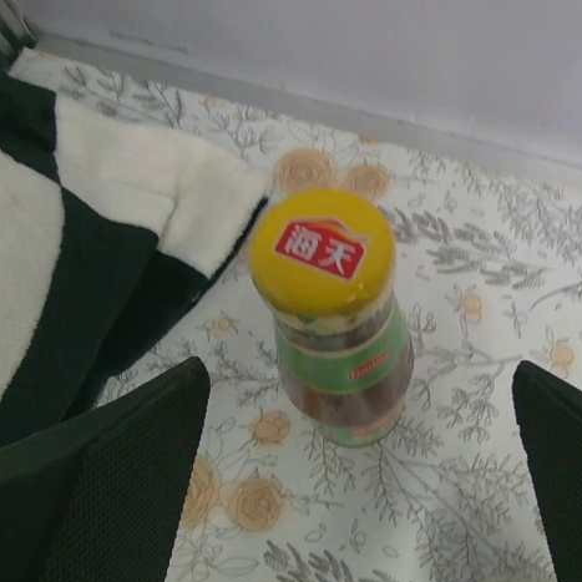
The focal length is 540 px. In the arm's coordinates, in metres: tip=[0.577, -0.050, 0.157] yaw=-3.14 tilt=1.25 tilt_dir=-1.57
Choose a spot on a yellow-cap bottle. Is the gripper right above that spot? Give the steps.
Yellow-cap bottle: at (332, 310)
Spot straight below the gripper: (362, 372)
Gap right in the picture ≈ -0.006 m
Gap up in the picture ≈ 0.004 m
Picture right, in the arm's axes = (cos(yaw), sin(yaw)) = (cos(-3.14), sin(-3.14)) = (-1.000, -0.002)
Picture up, in the arm's axes = (-sin(yaw), cos(yaw)) = (0.002, -1.000)
Move = gap right · picture right + gap up · picture up = -0.006 · (-1.000, -0.002) + 0.004 · (0.002, -1.000) = (0.006, -0.004) m
New position = tip + move = (0.577, -0.050) + (0.006, -0.004) = (0.583, -0.054) m
Distance to move = √(0.006² + (-0.004)²) = 0.007 m
Lined up (within 0.02 m)? 0.007 < 0.02, so yes
